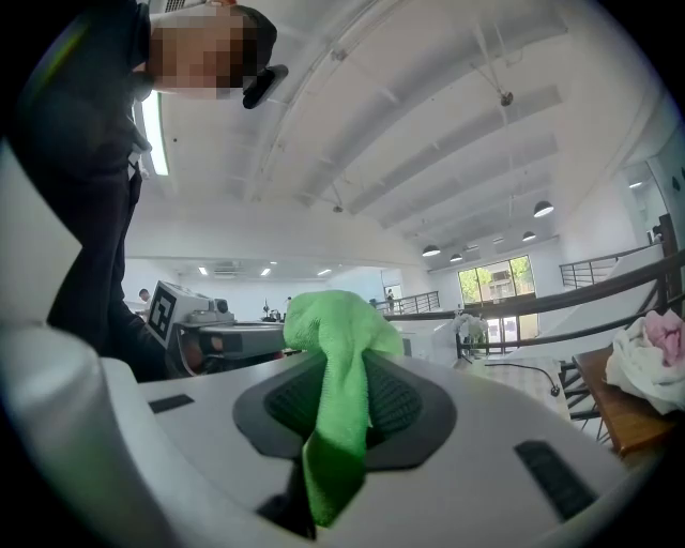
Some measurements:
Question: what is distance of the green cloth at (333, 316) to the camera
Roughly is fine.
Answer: approx. 11 centimeters

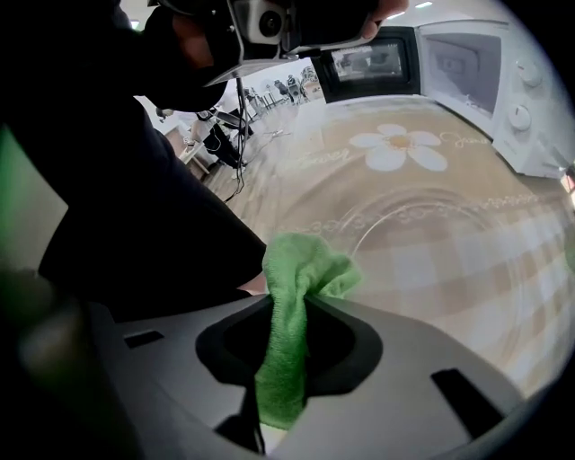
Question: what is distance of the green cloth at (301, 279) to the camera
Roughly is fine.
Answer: approx. 11 centimeters

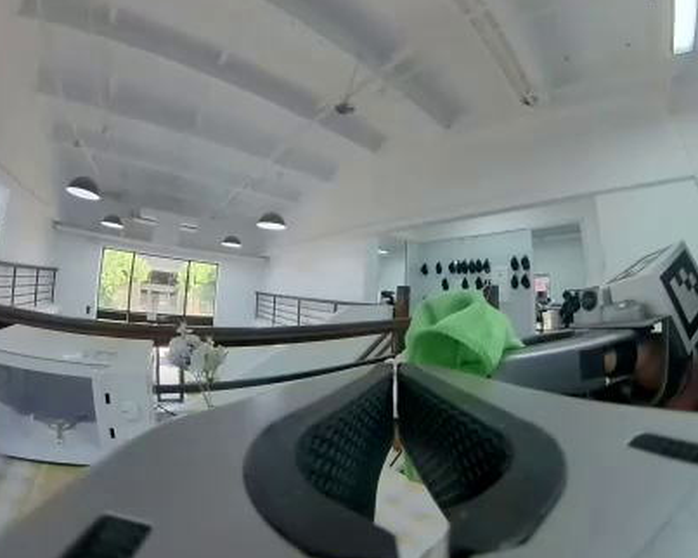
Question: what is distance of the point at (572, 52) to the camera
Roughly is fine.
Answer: approx. 141 centimeters

